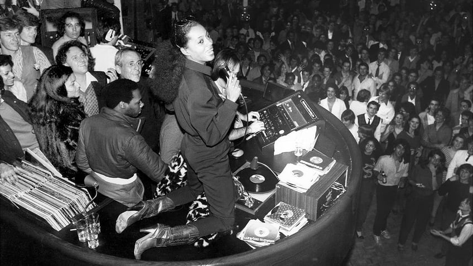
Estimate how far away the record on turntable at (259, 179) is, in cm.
342.2
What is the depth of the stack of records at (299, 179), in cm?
313.9
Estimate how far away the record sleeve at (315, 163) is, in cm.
332.3
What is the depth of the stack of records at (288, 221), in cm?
303.7
